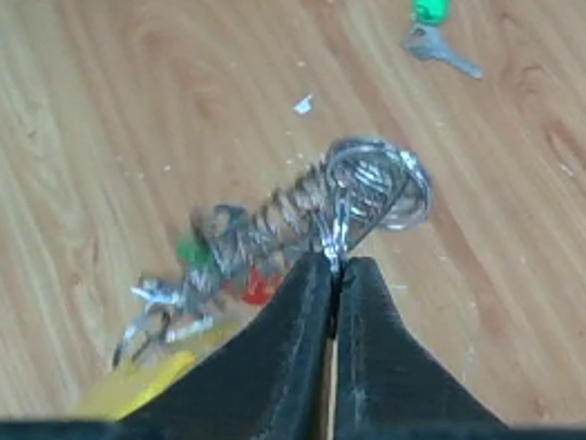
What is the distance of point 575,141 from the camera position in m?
0.511

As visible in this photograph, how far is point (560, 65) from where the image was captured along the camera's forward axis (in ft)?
1.744

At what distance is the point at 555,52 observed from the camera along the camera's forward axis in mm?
535

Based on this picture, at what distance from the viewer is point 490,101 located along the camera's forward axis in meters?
0.517

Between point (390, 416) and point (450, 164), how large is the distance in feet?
1.405

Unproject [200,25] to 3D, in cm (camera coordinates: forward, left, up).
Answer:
(52.1, 5.5, 11.6)

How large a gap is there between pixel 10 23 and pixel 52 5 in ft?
0.086

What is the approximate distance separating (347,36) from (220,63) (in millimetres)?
80

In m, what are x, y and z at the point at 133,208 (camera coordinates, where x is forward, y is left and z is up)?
(0.473, 0.084, 0.007)

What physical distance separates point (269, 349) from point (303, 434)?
0.021m

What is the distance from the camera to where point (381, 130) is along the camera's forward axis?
50.3cm

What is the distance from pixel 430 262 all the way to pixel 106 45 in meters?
0.224

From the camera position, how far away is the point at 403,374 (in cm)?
9.3

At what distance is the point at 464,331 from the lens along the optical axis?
0.461 m

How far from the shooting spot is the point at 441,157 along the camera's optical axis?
0.500m

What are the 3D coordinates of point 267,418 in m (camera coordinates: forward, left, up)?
(0.082, 0.002, -0.018)

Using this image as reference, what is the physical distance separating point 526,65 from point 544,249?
0.122 meters

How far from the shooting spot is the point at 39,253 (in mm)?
460
